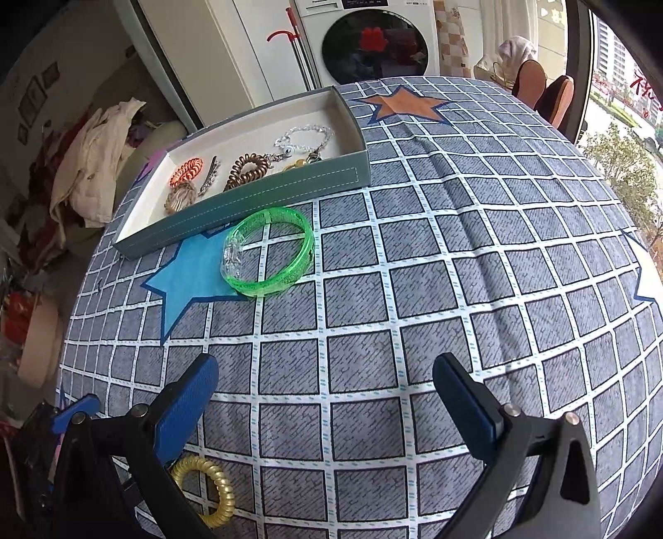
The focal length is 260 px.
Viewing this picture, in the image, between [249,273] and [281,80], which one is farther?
[281,80]

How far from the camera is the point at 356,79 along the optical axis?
3.022ft

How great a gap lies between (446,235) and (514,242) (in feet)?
0.183

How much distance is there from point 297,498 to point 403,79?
55.1cm

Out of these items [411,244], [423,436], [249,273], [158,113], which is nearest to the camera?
[423,436]

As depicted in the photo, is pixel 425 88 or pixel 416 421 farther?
pixel 425 88

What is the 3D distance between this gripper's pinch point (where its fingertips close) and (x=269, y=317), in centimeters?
5.4

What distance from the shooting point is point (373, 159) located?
22.4 centimetres

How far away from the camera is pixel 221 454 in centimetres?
12.4

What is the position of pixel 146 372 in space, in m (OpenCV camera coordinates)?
(-0.149, 0.074, 0.166)

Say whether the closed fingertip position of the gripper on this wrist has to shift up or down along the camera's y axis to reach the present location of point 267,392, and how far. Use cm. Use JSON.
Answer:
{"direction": "down", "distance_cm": 2.8}

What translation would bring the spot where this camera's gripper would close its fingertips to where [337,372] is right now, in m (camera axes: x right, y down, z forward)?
(0.006, 0.014, 0.007)

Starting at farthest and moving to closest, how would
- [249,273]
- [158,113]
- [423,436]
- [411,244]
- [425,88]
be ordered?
[158,113] > [425,88] > [249,273] > [411,244] > [423,436]

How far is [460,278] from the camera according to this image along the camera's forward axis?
145 mm

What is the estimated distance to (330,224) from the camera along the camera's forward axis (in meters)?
0.192

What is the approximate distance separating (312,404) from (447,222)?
15.2 centimetres

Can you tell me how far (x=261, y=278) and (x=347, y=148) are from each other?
0.161 m

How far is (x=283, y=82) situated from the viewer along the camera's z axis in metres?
0.985

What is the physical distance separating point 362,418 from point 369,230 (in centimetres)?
12.5

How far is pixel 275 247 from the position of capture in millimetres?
193

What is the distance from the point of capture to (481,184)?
17.7 cm

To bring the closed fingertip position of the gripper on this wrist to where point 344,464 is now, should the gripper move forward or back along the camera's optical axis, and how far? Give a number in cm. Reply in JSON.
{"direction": "back", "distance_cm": 2.0}

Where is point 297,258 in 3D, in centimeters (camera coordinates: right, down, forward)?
(-1.7, -1.6, 16.5)

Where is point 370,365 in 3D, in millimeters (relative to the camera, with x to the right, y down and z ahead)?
(25, 45, 135)

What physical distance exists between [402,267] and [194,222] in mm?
188

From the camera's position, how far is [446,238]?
0.532 ft

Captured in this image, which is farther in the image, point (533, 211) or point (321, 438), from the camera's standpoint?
point (533, 211)
